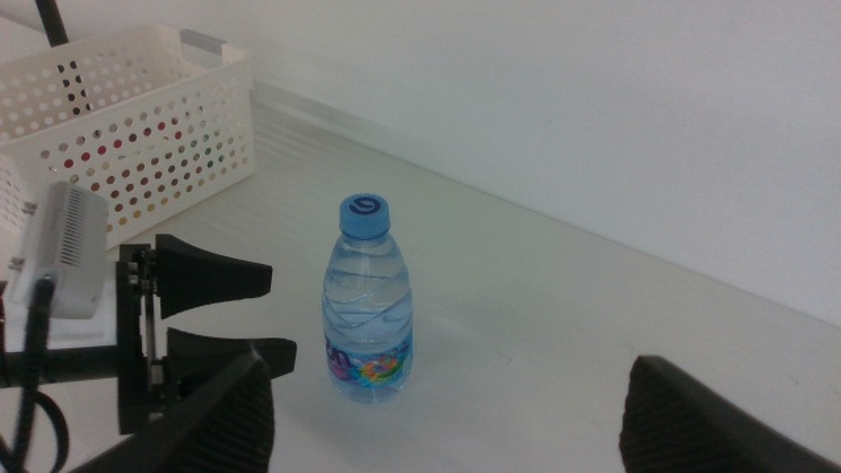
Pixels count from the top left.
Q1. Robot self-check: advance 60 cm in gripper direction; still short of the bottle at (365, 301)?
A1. No.

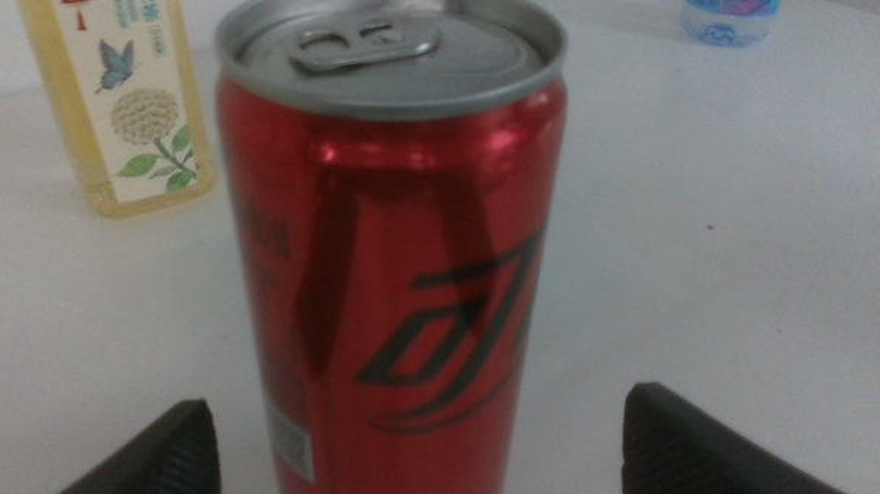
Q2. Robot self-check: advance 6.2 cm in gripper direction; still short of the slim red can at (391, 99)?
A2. No.

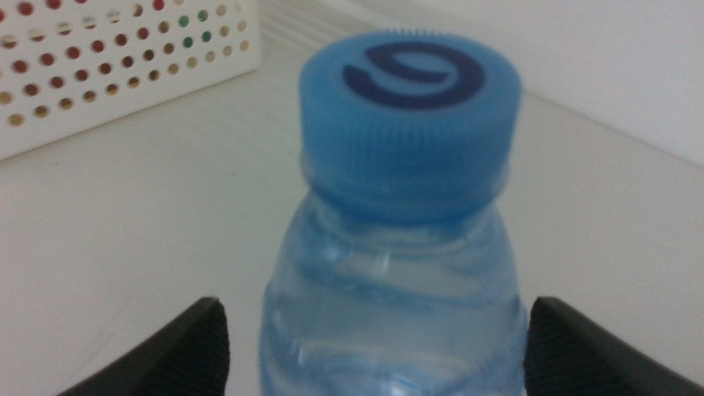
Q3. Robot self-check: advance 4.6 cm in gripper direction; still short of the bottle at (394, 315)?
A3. Yes.

